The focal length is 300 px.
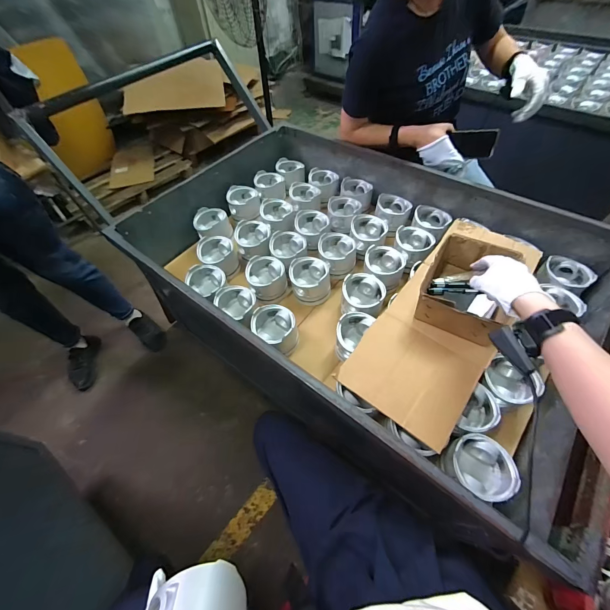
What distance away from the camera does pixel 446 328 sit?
0.620 m

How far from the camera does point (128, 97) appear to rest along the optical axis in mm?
1819

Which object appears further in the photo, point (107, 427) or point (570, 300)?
point (107, 427)

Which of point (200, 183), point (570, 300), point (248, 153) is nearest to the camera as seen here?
point (570, 300)

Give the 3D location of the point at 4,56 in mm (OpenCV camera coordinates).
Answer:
(-1192, -986, 1196)

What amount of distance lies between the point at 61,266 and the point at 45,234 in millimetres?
102

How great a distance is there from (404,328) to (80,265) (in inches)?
41.70

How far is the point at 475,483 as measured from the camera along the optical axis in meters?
0.516

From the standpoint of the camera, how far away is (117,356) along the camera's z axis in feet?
4.249

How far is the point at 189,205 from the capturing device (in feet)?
2.989

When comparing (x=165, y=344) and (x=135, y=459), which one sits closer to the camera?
(x=135, y=459)

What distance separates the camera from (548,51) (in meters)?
1.387

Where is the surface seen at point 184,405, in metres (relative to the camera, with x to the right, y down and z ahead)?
(-0.491, 0.411, 1.229)

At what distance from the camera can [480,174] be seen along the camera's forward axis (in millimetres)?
1042

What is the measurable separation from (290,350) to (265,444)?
214 millimetres

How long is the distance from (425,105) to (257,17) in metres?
1.229

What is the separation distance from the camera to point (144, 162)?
1.941 metres

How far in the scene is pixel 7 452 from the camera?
2.443ft

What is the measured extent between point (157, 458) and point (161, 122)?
2.086 meters

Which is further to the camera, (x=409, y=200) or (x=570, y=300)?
(x=409, y=200)

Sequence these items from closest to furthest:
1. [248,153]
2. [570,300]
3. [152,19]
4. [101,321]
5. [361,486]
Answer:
[361,486]
[570,300]
[248,153]
[101,321]
[152,19]

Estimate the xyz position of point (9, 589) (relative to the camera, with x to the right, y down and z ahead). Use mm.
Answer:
(-456, 439, 465)

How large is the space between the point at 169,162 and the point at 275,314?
1.779 meters
